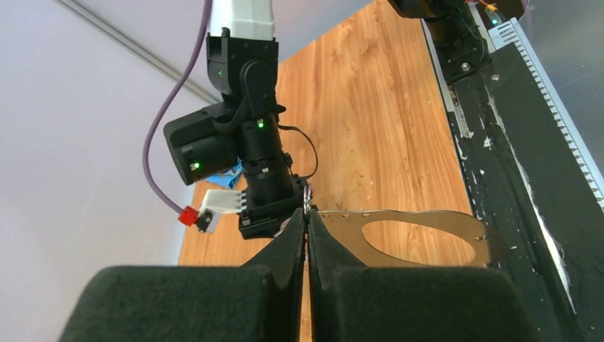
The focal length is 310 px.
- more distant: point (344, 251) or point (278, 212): point (278, 212)
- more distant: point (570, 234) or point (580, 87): point (580, 87)
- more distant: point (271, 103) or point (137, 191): point (137, 191)
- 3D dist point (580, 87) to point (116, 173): 36.2in
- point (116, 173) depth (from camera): 30.5in
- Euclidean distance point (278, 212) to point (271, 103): 5.3in
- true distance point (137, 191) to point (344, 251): 33.2in
